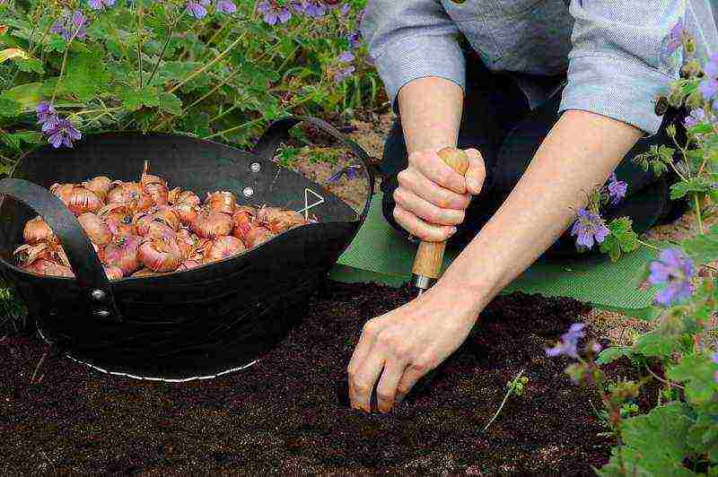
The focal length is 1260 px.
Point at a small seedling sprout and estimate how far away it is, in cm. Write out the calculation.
Position in the image: (510, 390)
Endpoints: (483, 431), (524, 369)
Apparent size = √((524 - 483)² + (431 - 369)²) = 74 px
Real size ≈ 8.2 cm
Depth = focal length · real size / apparent size = 1260 · 8.2 / 74 = 139.6 cm
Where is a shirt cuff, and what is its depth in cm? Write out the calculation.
Position in the image: (616, 90)
Endpoints: (567, 77), (655, 100)
Apparent size = √((655 - 567)² + (100 - 77)²) = 91 px
Real size ≈ 10.3 cm
Depth = focal length · real size / apparent size = 1260 · 10.3 / 91 = 142.6 cm
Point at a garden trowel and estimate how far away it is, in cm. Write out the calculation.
Position in the image: (436, 249)
Endpoints: (420, 294), (458, 149)
Apparent size = √((458 - 420)² + (294 - 149)²) = 150 px
Real size ≈ 17.1 cm
Depth = focal length · real size / apparent size = 1260 · 17.1 / 150 = 143.6 cm
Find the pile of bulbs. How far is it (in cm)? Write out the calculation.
Position in the image: (152, 229)
Endpoints: (25, 234), (313, 221)
Apparent size = √((313 - 25)² + (234 - 221)²) = 288 px
Real size ≈ 34.4 cm
Depth = focal length · real size / apparent size = 1260 · 34.4 / 288 = 150.5 cm
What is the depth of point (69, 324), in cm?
136.6
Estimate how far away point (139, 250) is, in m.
1.428
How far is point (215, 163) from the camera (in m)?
1.641
